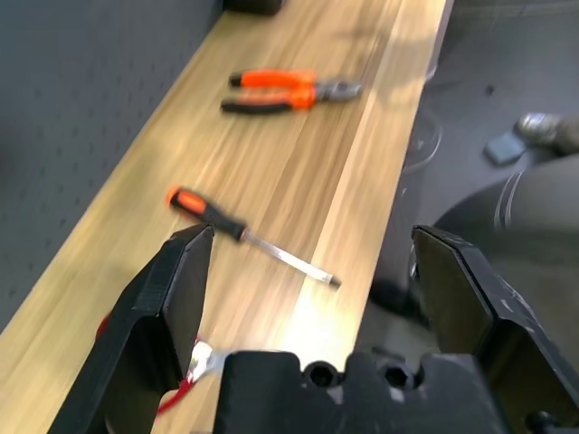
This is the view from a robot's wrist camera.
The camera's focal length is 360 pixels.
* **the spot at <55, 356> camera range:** 11.5 inches
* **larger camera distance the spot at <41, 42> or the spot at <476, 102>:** The spot at <476, 102>
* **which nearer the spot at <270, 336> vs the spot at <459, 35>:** The spot at <270, 336>
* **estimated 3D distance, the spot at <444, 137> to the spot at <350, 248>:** 36.3 inches
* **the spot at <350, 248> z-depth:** 12.1 inches
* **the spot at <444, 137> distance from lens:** 42.5 inches
